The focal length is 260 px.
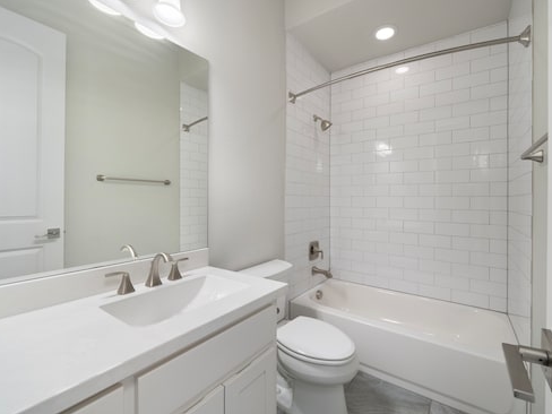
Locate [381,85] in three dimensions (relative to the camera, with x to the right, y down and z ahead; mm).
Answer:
(959, -1093, 2234)

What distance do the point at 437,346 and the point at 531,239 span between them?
2.52ft

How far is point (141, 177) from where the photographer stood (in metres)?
1.25

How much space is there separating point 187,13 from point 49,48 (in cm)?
70

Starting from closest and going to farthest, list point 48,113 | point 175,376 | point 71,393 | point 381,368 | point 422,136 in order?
point 71,393, point 175,376, point 48,113, point 381,368, point 422,136

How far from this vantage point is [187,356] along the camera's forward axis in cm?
74

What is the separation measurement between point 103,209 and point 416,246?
217 cm

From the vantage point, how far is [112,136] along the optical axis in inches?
45.2

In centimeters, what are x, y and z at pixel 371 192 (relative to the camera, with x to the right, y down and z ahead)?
(90, -13, 233)

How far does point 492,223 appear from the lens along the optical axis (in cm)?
178

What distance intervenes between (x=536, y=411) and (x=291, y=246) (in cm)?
159

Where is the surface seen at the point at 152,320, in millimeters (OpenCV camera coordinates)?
(-474, 441, 1057)

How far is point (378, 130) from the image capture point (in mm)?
2272

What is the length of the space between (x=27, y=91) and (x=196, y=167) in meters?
0.68

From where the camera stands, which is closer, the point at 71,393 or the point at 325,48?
the point at 71,393

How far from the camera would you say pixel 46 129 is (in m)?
0.97

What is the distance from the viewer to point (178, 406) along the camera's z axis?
72 cm

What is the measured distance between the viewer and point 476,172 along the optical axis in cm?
183

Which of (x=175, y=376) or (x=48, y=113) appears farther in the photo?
(x=48, y=113)

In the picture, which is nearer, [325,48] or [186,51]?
[186,51]

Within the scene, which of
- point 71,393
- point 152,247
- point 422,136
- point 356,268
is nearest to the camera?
point 71,393

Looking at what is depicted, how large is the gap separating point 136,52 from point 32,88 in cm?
46

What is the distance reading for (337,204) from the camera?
8.34 ft
